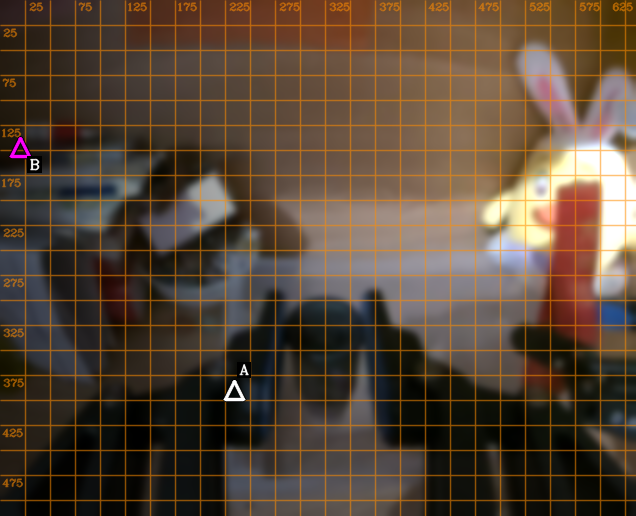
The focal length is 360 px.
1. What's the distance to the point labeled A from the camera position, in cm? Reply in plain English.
Close to 8.1 centimetres.
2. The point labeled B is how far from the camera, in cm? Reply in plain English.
Looks like 23.5 centimetres.
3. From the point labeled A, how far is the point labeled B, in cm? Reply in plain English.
About 32.7 centimetres, straight-line.
